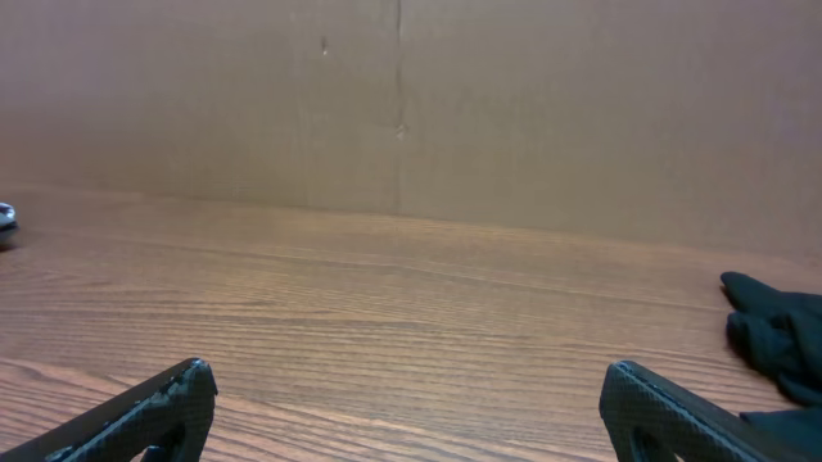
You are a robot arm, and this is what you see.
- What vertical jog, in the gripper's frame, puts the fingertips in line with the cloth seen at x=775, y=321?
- 150 millimeters down
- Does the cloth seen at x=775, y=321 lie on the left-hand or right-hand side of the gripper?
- right
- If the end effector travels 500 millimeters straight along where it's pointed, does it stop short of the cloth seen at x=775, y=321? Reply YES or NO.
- NO
